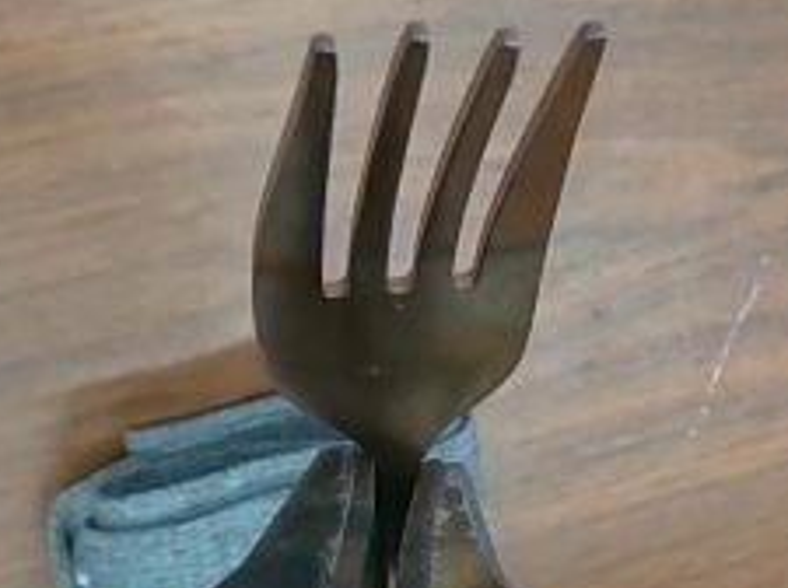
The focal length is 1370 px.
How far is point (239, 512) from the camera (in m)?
0.244
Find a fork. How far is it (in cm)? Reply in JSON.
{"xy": [390, 355], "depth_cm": 13.7}
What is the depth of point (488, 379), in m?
0.140
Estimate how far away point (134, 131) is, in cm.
26.1
